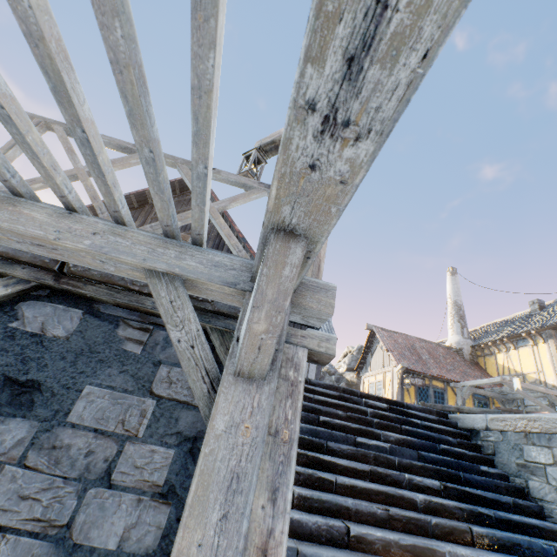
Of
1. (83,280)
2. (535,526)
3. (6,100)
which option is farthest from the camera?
(535,526)

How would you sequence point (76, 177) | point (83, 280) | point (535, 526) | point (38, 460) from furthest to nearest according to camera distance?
1. point (535, 526)
2. point (76, 177)
3. point (83, 280)
4. point (38, 460)

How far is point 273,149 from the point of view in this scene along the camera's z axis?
449 cm

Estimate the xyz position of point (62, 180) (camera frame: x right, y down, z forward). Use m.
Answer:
(-1.05, -0.48, 1.35)

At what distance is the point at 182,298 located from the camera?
1468 mm

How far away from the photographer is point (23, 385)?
1.80 metres

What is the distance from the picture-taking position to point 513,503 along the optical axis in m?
4.12

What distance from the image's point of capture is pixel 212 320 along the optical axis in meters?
2.23

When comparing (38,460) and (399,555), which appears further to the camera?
(399,555)

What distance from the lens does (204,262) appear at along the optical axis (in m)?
1.54

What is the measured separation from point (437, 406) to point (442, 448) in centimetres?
172

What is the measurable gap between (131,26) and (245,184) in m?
2.20

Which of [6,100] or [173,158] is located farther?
[173,158]

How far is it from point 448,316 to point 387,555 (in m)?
19.8

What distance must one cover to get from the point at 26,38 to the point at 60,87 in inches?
4.9

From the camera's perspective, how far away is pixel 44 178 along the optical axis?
51.9 inches

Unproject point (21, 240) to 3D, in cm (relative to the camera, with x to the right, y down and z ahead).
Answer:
(-140, -21, 152)

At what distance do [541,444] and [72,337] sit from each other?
6531 millimetres

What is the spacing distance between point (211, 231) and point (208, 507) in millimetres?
8887

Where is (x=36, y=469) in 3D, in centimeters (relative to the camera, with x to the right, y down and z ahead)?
(-138, 109, 159)

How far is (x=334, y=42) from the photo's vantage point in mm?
542

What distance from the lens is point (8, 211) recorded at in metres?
1.46

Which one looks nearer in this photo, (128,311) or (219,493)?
(219,493)
